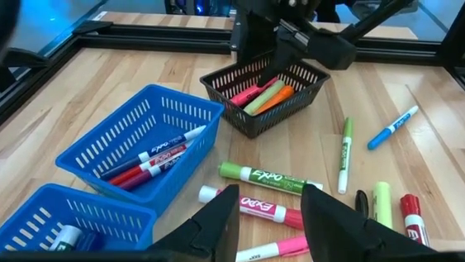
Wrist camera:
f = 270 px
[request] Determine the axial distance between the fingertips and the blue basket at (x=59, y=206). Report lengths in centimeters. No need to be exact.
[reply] Roughly 12 cm.
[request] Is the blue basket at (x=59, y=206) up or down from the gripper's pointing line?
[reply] Down.
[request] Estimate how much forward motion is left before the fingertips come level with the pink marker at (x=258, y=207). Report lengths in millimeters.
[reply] Roughly 143 mm.
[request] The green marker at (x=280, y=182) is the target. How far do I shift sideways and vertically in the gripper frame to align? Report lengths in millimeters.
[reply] 26 mm to the right, 80 mm down.
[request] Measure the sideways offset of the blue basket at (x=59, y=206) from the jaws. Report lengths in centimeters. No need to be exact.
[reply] 18 cm to the left.
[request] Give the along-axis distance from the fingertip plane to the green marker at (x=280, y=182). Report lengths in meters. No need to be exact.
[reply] Roughly 0.17 m.
